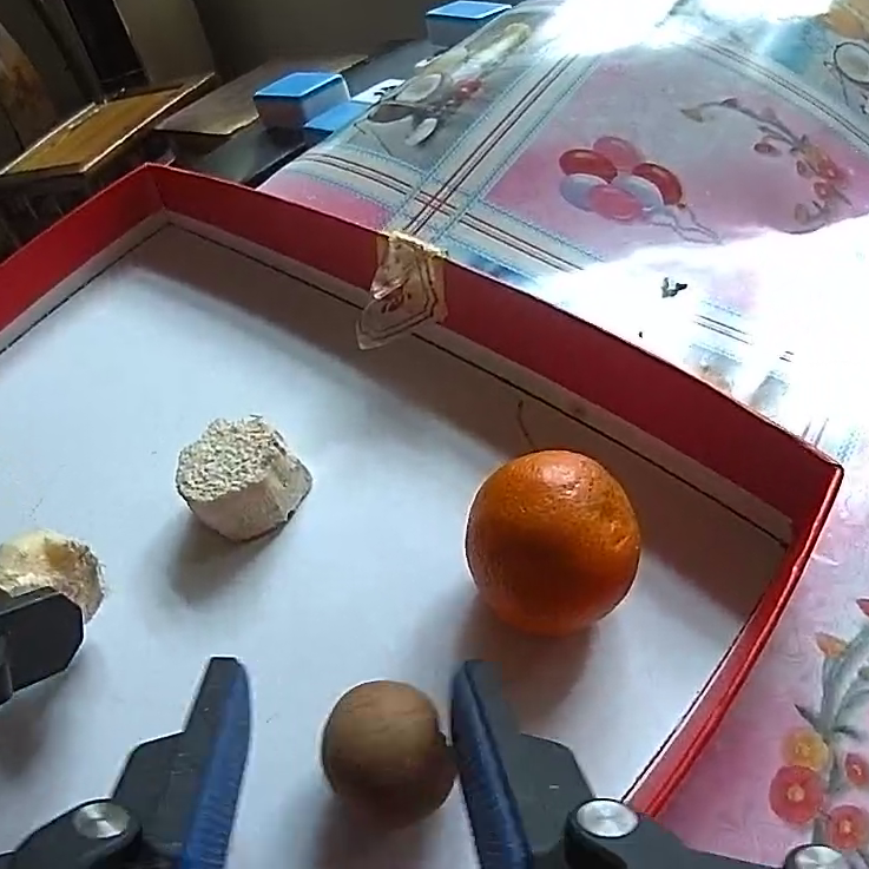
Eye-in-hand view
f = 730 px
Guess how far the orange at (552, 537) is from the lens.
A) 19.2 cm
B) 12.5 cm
B

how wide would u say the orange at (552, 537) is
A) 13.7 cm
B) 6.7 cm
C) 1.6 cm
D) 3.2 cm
D

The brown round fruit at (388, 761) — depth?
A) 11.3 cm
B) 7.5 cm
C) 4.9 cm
A

